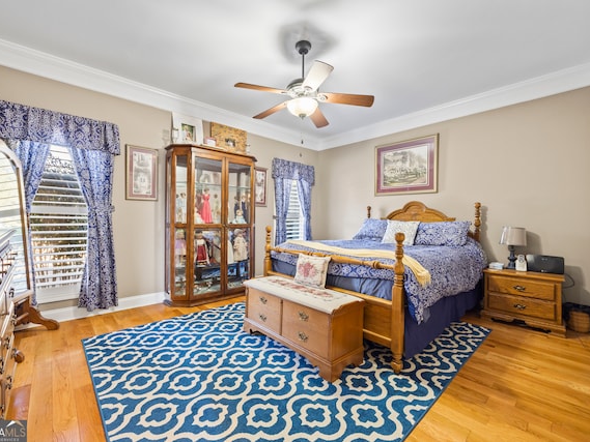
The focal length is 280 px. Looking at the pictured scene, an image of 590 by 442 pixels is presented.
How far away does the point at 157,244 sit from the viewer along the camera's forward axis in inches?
152

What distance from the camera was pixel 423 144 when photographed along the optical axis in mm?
4398

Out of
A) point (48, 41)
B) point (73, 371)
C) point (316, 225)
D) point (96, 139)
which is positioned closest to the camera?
point (73, 371)

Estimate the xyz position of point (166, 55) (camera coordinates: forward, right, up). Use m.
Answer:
(2.94, -1.34, 1.73)

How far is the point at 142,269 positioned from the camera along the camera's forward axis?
12.3ft

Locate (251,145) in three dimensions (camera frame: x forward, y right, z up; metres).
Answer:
(4.86, -0.75, 1.30)

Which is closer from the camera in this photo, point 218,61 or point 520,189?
point 218,61

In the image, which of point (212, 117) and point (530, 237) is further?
point (212, 117)

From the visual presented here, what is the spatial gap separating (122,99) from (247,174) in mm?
1842

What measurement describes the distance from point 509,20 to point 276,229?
3968mm

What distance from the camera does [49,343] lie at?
2.62m

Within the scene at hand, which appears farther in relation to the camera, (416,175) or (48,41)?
(416,175)

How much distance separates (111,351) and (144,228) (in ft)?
5.58

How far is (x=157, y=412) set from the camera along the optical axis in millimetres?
1729

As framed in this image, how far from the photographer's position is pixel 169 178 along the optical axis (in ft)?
12.6

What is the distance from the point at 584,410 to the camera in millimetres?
1804

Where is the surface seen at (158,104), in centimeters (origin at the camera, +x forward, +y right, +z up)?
(380, -184, 158)

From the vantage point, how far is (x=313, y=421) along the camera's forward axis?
1.67m

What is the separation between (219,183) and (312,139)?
247 cm

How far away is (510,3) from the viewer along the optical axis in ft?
7.24

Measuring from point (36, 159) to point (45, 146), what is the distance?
0.54 ft

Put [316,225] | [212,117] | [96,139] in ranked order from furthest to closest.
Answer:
[316,225] → [212,117] → [96,139]

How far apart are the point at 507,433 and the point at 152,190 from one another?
13.6ft
